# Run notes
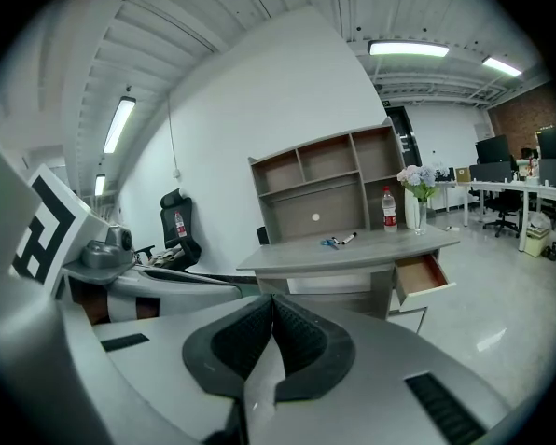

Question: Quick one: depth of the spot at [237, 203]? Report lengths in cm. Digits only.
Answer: 113.5

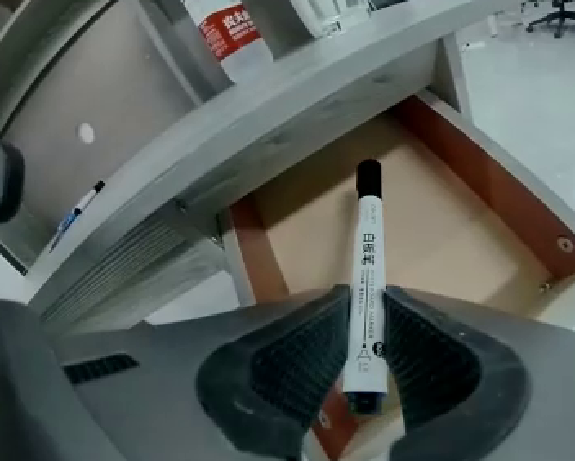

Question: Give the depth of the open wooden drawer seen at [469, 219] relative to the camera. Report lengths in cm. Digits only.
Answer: 15.5

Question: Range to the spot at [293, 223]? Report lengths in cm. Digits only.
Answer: 23.0

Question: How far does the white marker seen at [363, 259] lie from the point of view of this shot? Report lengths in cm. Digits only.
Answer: 12.4

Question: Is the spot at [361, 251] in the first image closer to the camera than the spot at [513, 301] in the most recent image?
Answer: No.

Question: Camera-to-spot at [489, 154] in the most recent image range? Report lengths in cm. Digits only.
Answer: 11.1

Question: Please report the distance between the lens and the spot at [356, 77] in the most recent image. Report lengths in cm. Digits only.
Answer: 8.1

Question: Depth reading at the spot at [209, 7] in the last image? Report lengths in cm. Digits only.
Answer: 21.6

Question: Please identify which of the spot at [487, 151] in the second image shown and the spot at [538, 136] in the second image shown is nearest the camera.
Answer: spot at [487, 151] in the second image shown

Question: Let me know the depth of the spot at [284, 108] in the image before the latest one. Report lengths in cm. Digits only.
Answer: 83.6

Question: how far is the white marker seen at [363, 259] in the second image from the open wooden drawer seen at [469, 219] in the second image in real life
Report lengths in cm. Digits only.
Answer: 10.5

